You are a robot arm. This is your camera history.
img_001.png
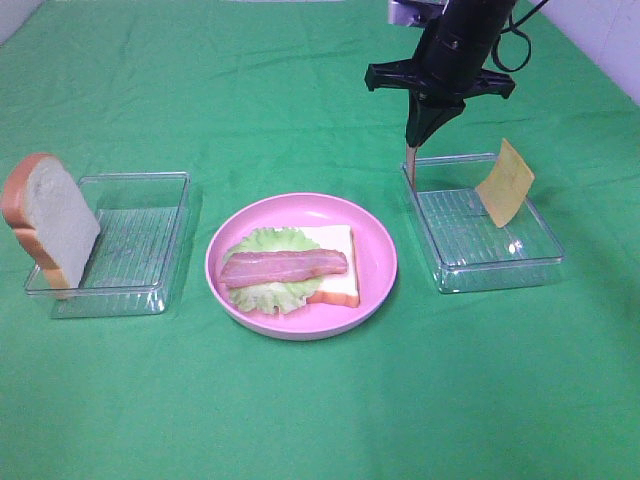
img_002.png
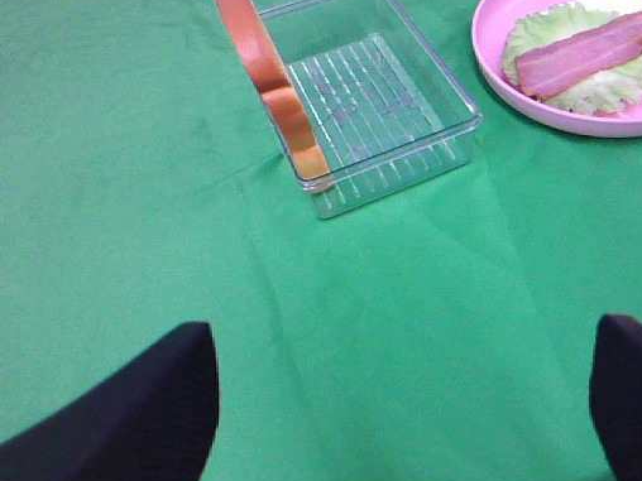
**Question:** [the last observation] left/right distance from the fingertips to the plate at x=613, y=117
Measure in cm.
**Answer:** right: 16.4

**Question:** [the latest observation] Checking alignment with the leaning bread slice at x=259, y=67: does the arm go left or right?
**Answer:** left

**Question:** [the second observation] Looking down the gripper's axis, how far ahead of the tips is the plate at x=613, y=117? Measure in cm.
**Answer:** 35.9

